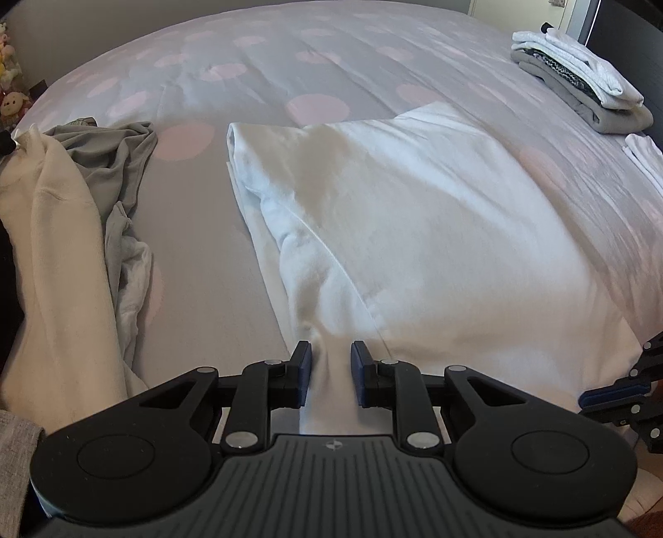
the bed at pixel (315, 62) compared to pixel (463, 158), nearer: pixel (463, 158)
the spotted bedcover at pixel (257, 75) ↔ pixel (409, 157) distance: 276 mm
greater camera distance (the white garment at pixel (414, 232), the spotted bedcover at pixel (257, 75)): the spotted bedcover
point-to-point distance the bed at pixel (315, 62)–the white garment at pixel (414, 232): 351 mm
